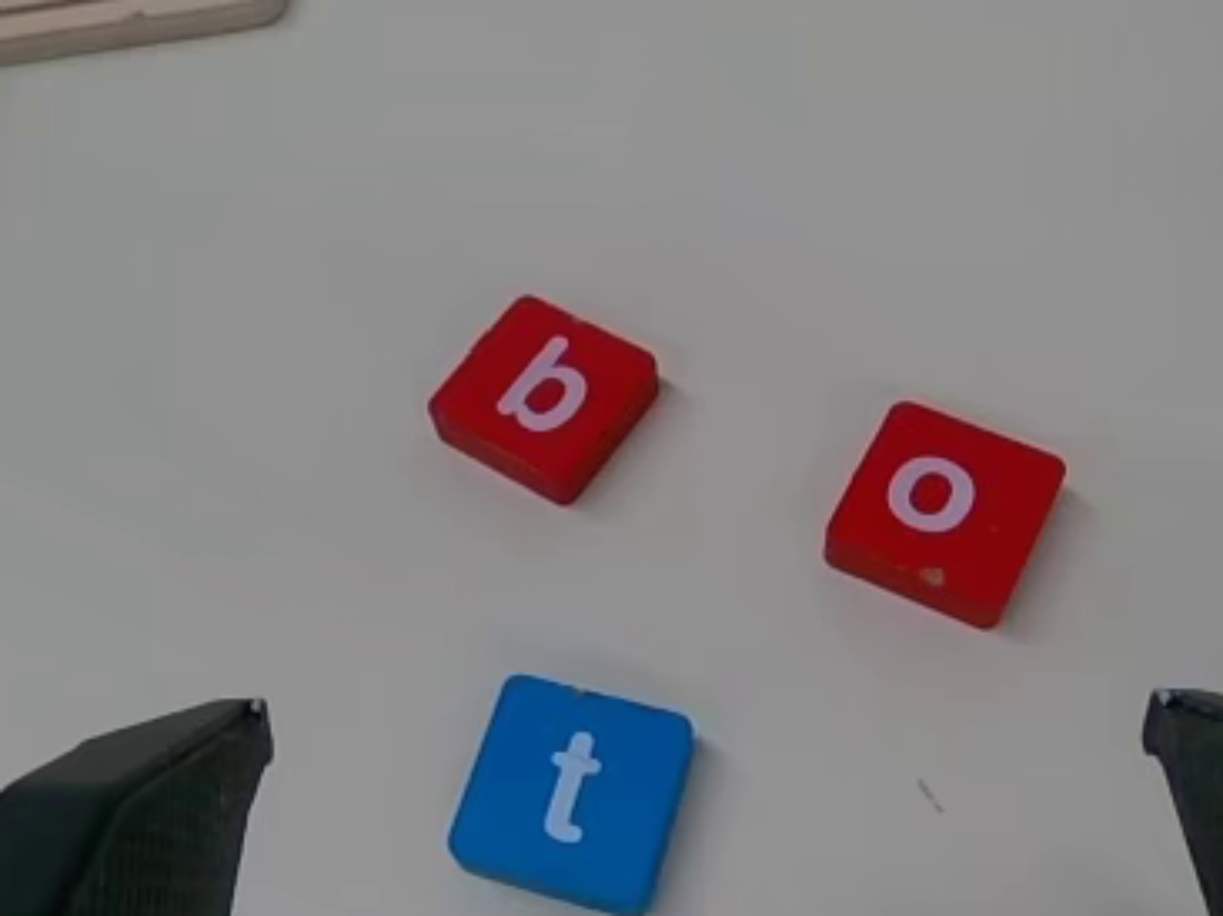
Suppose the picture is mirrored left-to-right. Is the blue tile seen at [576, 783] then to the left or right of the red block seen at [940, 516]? right
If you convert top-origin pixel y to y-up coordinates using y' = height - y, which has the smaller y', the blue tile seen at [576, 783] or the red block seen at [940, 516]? the blue tile
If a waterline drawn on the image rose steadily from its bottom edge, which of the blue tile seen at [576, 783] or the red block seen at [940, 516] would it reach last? the red block
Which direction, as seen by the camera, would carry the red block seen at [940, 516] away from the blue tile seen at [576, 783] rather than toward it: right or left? right
